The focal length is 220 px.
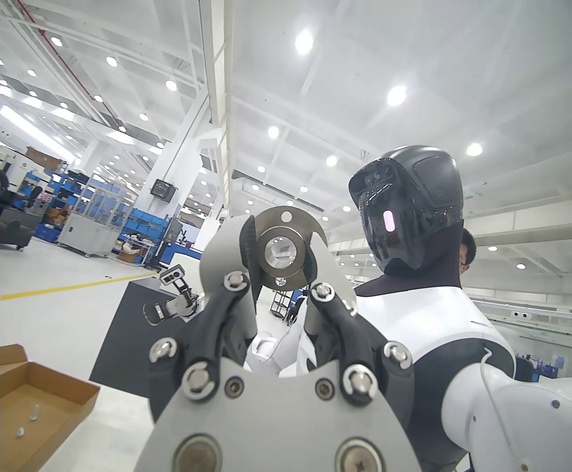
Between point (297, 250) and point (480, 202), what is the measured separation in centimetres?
687.4

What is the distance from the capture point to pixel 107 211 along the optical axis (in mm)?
5145

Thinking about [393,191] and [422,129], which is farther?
[422,129]

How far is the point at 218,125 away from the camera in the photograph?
5.353 m

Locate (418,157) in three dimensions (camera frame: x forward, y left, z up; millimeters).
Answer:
(339, -229, 133)

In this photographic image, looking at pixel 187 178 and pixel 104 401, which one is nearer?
pixel 104 401

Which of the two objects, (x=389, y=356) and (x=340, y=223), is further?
(x=340, y=223)

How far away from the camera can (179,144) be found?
5307 millimetres

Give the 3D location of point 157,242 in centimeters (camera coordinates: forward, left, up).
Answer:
(602.6, 345.1, -10.4)

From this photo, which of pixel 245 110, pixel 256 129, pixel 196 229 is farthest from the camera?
pixel 196 229

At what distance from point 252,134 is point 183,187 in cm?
237.8

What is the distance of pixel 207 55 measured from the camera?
3.710 metres

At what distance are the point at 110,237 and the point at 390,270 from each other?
22.066ft

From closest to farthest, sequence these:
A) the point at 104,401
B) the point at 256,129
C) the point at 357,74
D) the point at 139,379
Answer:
the point at 104,401
the point at 139,379
the point at 357,74
the point at 256,129

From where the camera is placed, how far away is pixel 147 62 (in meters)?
4.361

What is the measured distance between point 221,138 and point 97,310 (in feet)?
15.809

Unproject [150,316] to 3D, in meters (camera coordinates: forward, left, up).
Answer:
(0.539, 0.330, -0.200)

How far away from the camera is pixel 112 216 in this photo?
204.12 inches

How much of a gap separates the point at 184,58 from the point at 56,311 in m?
4.857

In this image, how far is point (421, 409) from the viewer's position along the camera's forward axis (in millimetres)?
218

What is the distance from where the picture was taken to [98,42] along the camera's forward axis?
3.945 meters

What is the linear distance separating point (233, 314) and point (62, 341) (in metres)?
2.744

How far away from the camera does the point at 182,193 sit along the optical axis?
5.811 metres
